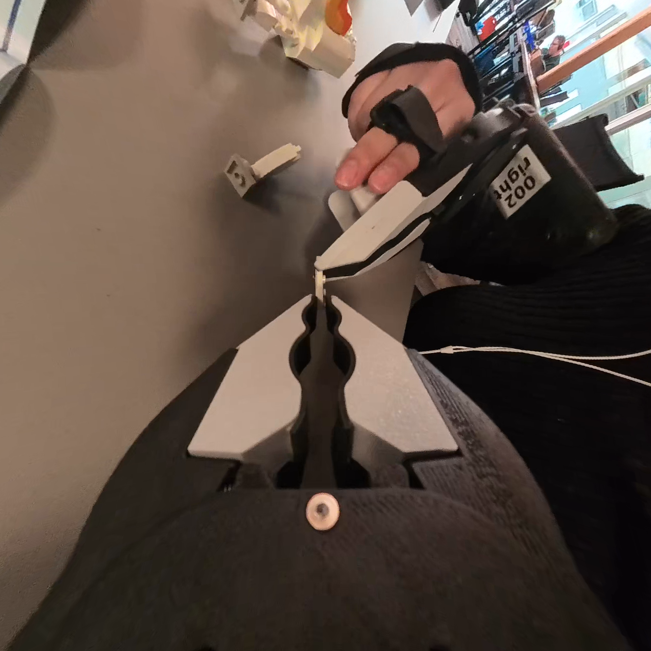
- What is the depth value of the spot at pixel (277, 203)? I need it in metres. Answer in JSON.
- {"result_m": 0.178}
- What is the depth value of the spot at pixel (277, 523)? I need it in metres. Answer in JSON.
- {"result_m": 0.049}
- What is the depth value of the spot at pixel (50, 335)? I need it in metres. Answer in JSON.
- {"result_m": 0.095}
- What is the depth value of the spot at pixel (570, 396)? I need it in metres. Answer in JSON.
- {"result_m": 0.198}
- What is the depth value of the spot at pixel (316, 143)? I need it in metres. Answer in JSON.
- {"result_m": 0.216}
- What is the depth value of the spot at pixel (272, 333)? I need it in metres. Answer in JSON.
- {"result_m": 0.104}
